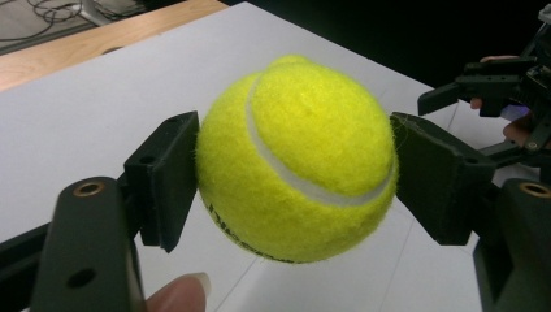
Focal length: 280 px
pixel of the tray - not visible
pixel of the yellow tennis ball - <295, 159>
